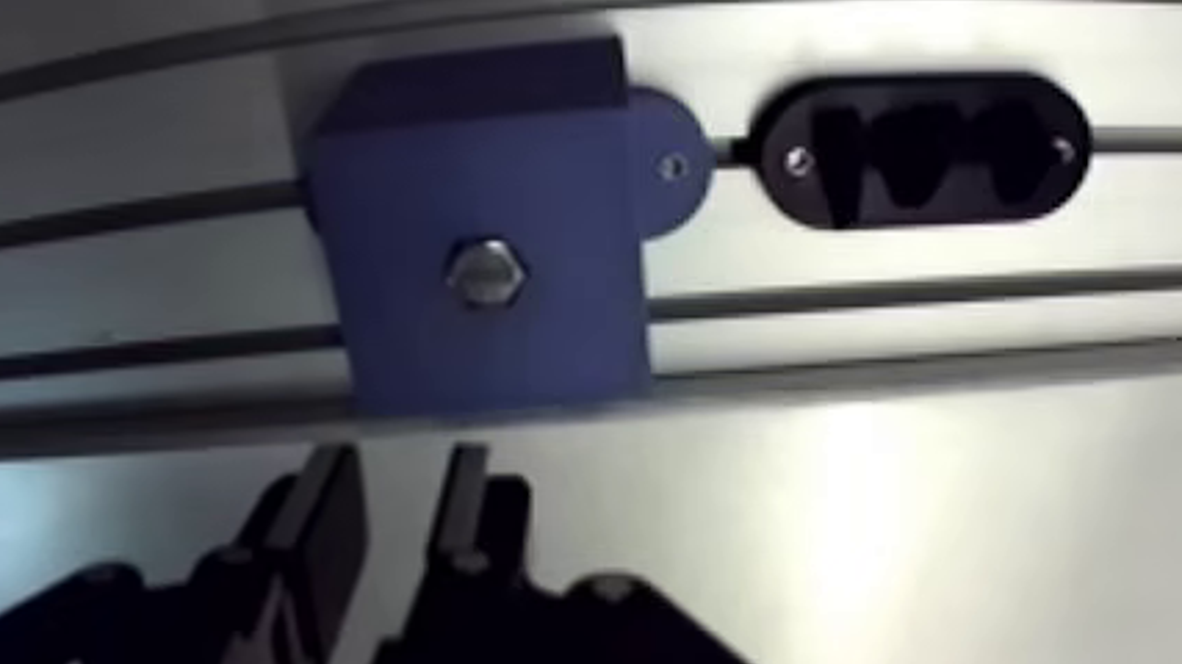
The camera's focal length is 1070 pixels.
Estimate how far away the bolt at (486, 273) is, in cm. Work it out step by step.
Real size ~ 1.9 cm
Endpoints: (459, 246), (514, 301)
Size in the image = sqrt((514 - 459)**2 + (301 - 246)**2) = 78 px
Depth = focal length * real size / size in the image = 1070 * 1.9 / 78 = 26.1 cm
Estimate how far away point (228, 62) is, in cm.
28.6
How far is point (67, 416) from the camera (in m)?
0.351
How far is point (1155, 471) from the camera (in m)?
0.350
